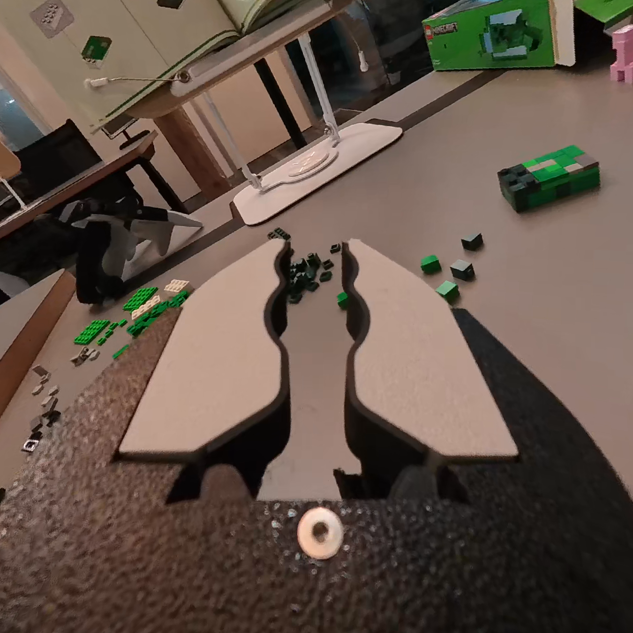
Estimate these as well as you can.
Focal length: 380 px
(1) How far are the spot at pixel x=367, y=180 and the spot at pixel x=573, y=227 from each other?
1. 6.8 centimetres 2. 40.0 centimetres 3. 22.1 centimetres 4. 12.2 centimetres
Solution: 3.
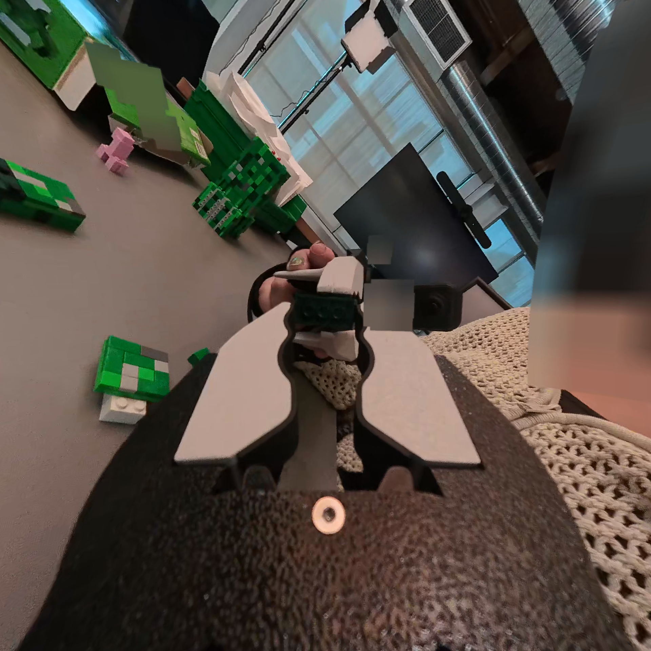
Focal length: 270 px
(2) How far are the spot at pixel x=584, y=465 and the spot at pixel x=338, y=176 from each other?
1. 442.0 centimetres 2. 236.2 centimetres
Solution: 1.
